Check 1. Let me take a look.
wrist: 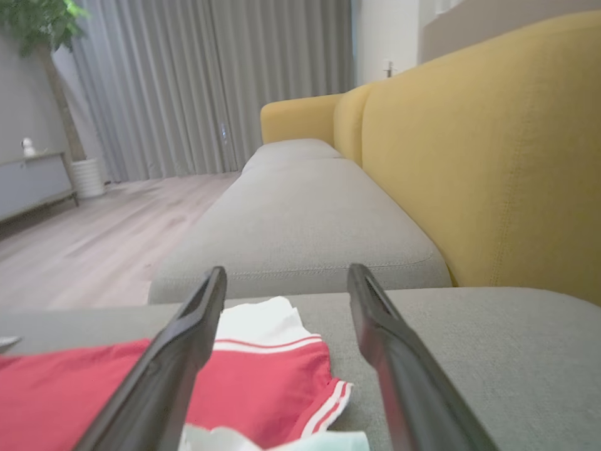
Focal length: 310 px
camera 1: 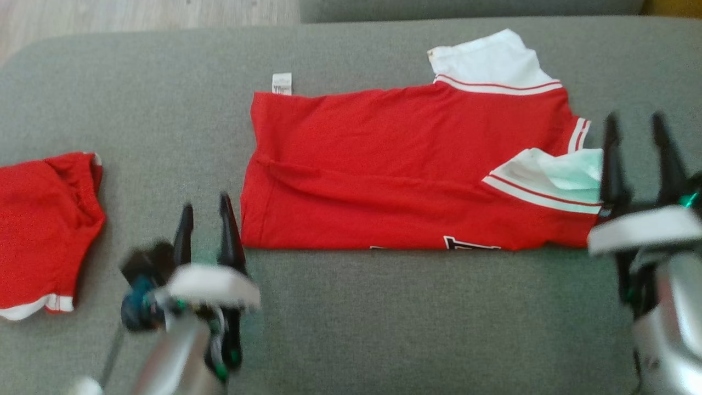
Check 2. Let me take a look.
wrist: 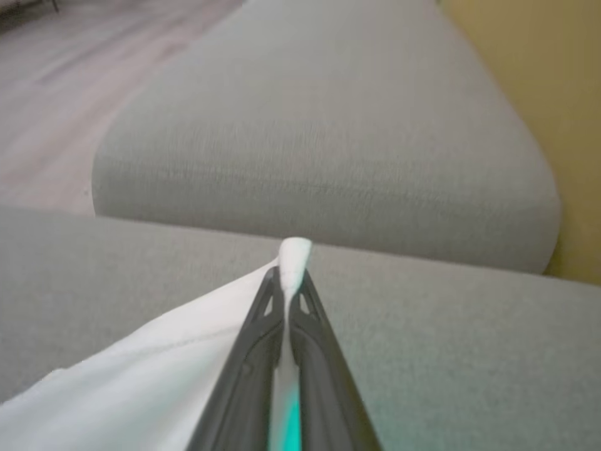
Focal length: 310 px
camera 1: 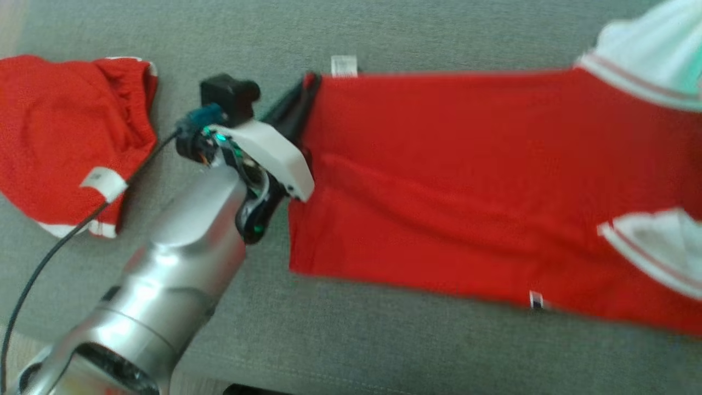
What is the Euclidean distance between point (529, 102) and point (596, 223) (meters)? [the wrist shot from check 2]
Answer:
0.23 meters
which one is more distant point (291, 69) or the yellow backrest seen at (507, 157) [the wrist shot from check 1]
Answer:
Point (291, 69)
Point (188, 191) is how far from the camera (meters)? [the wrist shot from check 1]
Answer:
2.76 meters
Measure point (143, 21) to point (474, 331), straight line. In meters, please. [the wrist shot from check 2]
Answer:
2.45 meters
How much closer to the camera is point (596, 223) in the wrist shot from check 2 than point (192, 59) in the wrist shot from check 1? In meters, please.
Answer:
2.94 meters
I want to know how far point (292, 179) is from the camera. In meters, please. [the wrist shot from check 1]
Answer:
1.04 meters
